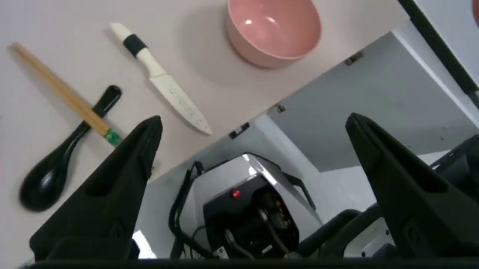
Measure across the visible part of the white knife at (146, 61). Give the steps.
True size ≈ 19.9 cm
Edges: (114, 22), (206, 133)
Size in pixels = sqrt((206 - 114)^2 + (133 - 22)^2) = 144 px
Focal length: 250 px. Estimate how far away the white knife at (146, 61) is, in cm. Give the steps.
Depth = focal length * true size / size in pixels = 250 * 19.9 / 144 = 34.5 cm
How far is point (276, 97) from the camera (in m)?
0.395
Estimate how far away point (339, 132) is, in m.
0.916
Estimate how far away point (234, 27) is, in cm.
31.4
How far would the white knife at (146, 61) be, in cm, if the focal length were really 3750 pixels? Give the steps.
Depth = focal length * true size / size in pixels = 3750 * 19.9 / 144 = 518.2 cm
